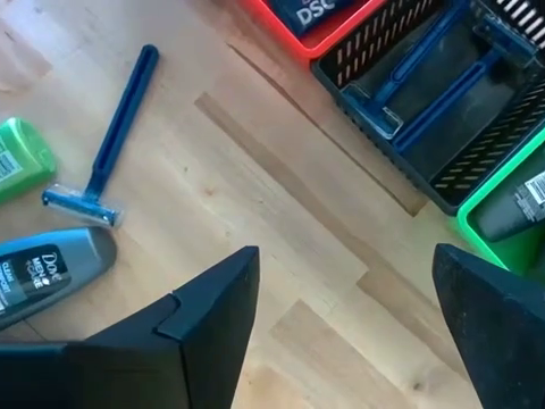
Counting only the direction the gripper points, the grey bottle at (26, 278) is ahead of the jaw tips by 72 mm.
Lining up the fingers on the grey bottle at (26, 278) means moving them 167 mm left and 51 mm down.
